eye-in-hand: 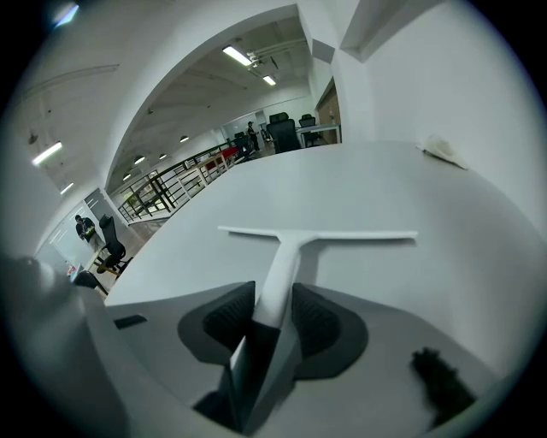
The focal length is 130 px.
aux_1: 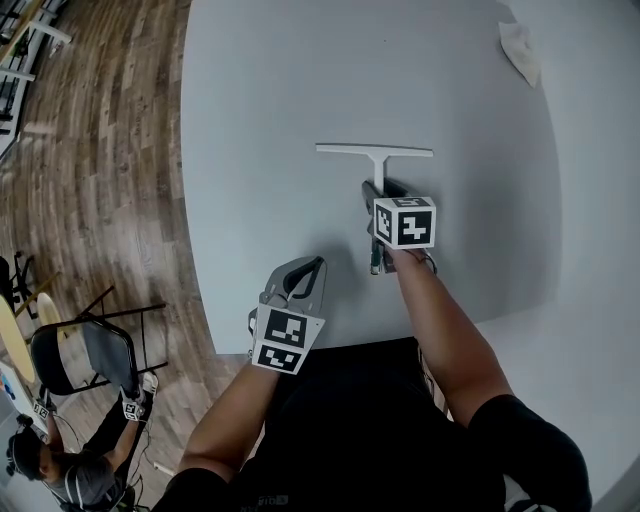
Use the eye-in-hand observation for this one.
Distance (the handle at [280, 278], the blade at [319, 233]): 2.5 in
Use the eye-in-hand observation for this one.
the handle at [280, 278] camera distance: 3.9 in
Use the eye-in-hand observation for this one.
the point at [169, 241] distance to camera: 9.5 in
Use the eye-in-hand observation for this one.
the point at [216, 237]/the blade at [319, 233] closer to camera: the blade at [319, 233]
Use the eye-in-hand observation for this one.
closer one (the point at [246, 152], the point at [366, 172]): the point at [366, 172]
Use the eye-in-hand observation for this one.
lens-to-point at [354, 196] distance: 7.5 in
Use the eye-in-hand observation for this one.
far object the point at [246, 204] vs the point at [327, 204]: the point at [246, 204]
